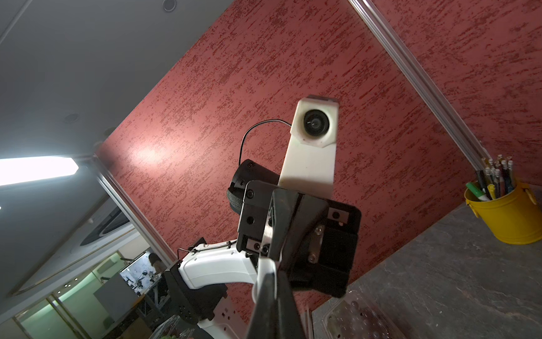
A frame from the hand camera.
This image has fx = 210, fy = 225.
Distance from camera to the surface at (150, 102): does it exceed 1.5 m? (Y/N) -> N.
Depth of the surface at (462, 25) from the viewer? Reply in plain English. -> It's 0.441 m away.
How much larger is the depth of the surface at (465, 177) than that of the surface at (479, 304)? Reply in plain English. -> Looks like 0.245 m.
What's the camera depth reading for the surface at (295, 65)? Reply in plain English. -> It's about 0.692 m away.
